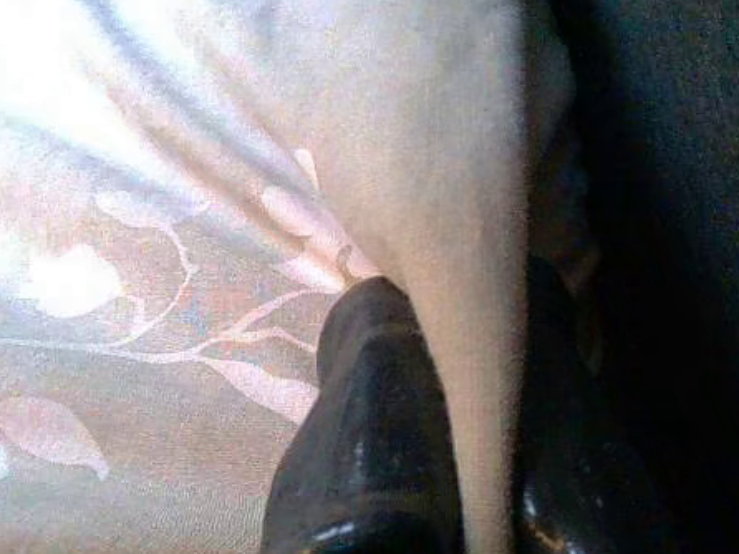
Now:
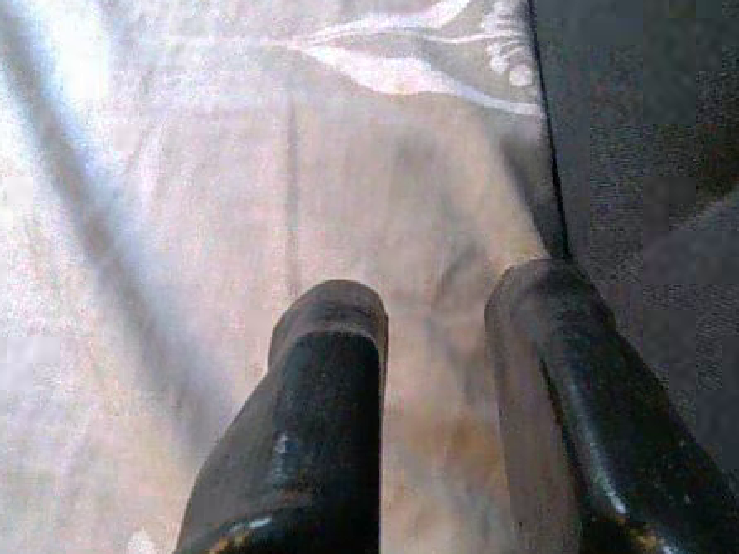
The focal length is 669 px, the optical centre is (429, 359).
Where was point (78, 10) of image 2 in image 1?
out of view
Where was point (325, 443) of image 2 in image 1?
on the gripper
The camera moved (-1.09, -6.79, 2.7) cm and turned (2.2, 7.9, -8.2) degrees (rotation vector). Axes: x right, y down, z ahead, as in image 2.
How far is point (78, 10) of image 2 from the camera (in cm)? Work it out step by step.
In image 1: out of view, so can't triangulate
Depth ≈ 27.2 cm
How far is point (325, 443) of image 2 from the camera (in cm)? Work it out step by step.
In image 1: it moves with the camera, so can't triangulate
Depth ≈ 6.2 cm
